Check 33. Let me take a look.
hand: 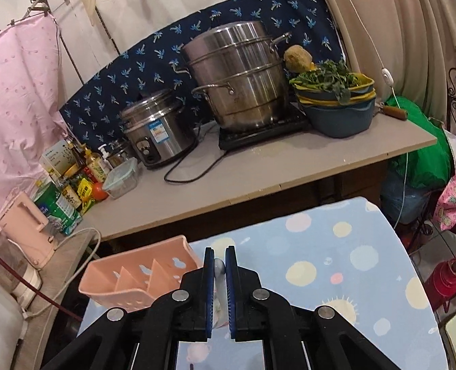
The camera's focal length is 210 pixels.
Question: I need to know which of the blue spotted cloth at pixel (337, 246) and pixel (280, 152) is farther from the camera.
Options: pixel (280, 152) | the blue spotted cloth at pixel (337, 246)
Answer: pixel (280, 152)

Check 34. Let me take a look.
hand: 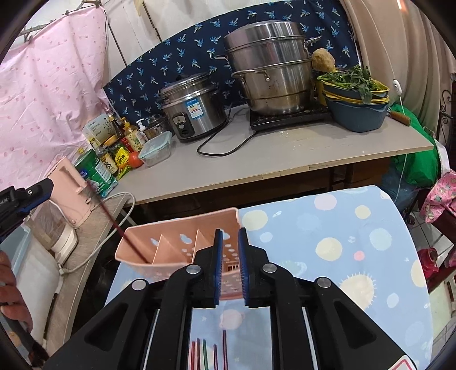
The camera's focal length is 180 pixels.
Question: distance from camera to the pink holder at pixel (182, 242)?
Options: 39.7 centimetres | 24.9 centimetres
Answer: 24.9 centimetres

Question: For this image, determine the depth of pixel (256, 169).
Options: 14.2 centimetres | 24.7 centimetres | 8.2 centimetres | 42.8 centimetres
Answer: 42.8 centimetres

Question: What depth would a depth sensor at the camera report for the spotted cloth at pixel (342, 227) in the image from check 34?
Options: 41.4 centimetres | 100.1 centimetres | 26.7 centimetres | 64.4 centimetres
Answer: 26.7 centimetres

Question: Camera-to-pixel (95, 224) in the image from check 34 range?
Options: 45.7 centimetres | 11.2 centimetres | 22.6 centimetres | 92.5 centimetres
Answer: 45.7 centimetres

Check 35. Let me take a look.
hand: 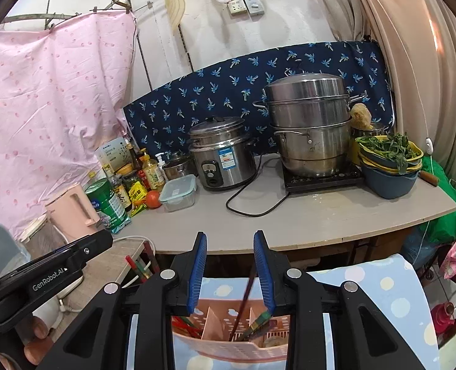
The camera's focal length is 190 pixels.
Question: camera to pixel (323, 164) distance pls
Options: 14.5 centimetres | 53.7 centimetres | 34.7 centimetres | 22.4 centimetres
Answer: 53.7 centimetres

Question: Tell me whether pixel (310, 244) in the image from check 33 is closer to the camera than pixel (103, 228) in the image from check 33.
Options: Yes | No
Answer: Yes

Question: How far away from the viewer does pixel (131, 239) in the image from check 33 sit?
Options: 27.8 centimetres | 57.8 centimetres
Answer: 57.8 centimetres

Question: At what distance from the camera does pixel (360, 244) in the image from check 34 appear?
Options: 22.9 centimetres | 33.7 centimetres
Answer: 22.9 centimetres

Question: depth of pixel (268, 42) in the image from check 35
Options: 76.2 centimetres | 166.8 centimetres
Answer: 76.2 centimetres

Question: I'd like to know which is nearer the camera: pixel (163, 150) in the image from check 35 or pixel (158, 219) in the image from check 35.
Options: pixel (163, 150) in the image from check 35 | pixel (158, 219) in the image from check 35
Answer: pixel (158, 219) in the image from check 35

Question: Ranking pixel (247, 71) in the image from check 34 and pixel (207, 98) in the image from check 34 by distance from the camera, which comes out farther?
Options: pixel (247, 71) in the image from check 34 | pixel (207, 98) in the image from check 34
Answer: pixel (207, 98) in the image from check 34

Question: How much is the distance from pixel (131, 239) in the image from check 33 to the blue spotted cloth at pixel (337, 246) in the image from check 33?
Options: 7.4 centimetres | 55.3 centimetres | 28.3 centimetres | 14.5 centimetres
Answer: 55.3 centimetres

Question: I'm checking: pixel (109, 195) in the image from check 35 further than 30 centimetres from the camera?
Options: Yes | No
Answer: Yes

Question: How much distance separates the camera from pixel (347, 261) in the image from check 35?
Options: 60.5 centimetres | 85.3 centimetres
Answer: 60.5 centimetres

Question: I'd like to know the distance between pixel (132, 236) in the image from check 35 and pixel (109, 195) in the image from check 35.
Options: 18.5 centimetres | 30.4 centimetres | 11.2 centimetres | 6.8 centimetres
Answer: 18.5 centimetres

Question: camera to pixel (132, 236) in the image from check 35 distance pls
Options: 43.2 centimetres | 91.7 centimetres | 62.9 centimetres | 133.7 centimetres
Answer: 62.9 centimetres

